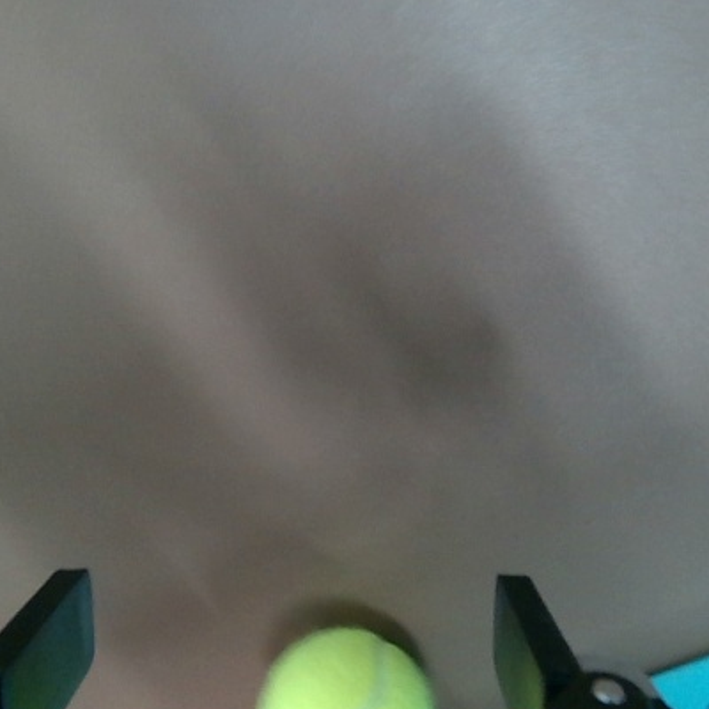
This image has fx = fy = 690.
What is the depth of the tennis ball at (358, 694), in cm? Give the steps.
Physical size: about 6.7 cm
Edge pixels: (259, 694), (433, 694)
Apparent size = 433 - 259 = 174 px
Depth = focal length * physical size / apparent size = 690 * 6.7 / 174 = 26.6 cm
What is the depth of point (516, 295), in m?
0.24
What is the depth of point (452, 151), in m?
0.23
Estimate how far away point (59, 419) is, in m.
0.28
